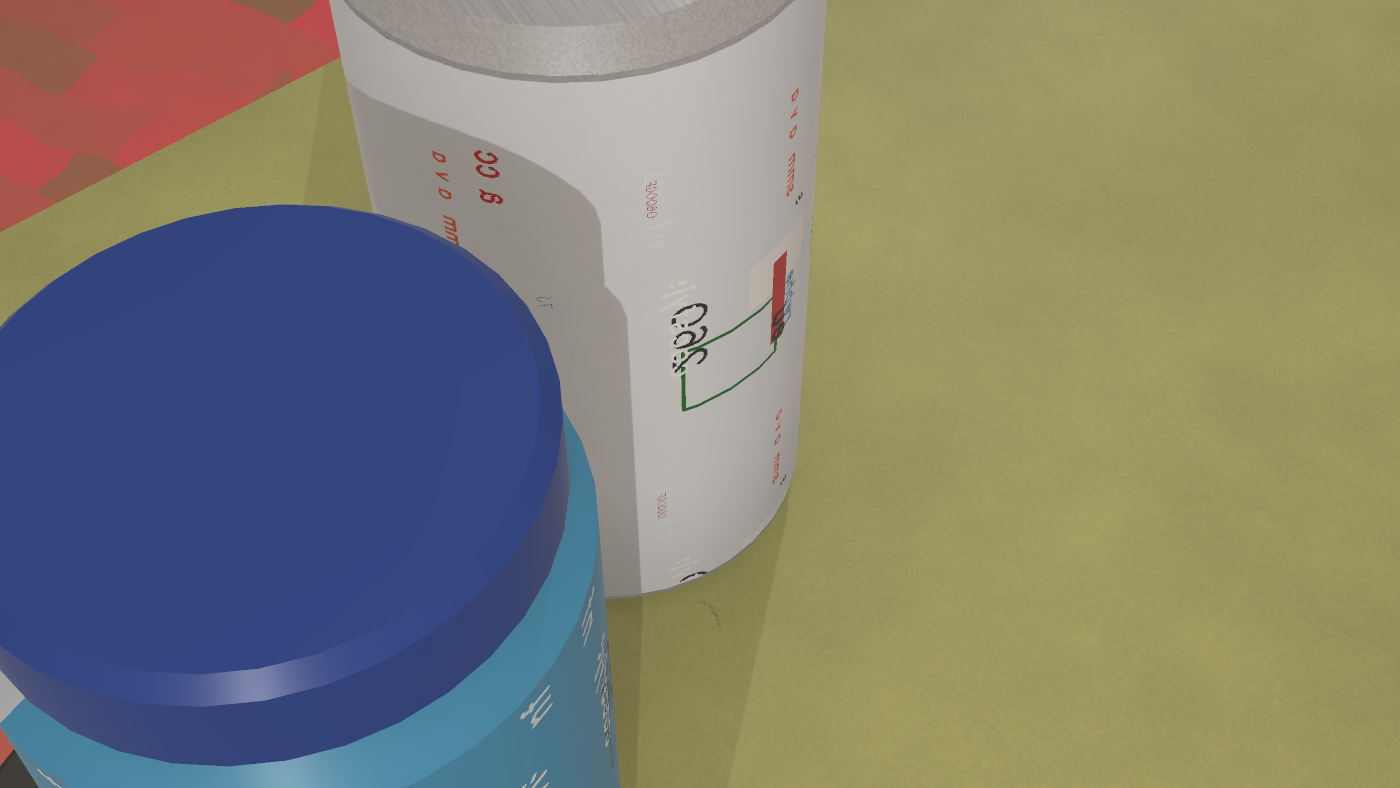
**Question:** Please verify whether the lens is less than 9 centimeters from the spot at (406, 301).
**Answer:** no

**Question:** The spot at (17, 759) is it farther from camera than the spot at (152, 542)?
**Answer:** yes

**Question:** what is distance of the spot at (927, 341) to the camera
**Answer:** ~33.8 centimeters

